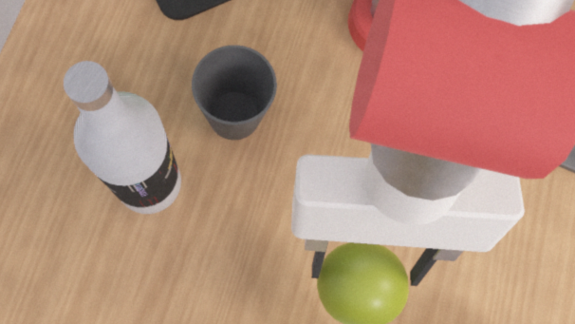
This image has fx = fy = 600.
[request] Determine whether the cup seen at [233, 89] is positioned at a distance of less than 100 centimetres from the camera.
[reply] Yes
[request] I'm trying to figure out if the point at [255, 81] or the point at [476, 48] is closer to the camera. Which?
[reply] The point at [476, 48]
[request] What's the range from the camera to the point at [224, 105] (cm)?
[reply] ~70.8 centimetres
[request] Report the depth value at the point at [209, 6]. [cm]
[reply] ~73.4 centimetres
